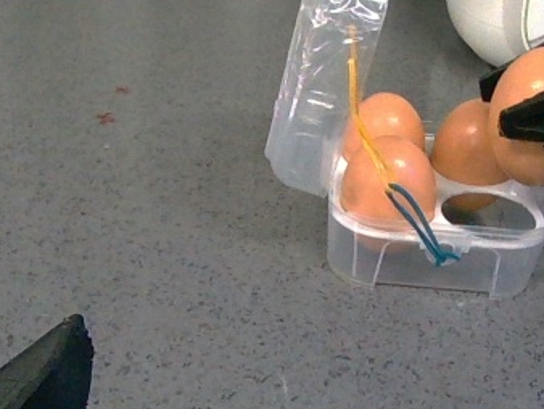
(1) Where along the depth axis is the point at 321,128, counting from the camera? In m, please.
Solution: About 0.266 m.
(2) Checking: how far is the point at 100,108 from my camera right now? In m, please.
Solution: Maybe 0.442 m.
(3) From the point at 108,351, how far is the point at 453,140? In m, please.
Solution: Roughly 0.179 m.
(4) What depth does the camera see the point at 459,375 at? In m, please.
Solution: Depth: 0.242 m.
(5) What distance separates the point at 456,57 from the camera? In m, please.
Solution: It's roughly 0.565 m from the lens.
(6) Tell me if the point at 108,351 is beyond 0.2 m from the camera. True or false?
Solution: True
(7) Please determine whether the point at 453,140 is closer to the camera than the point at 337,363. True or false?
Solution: False
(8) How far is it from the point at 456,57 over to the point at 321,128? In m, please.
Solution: Looks like 0.346 m.
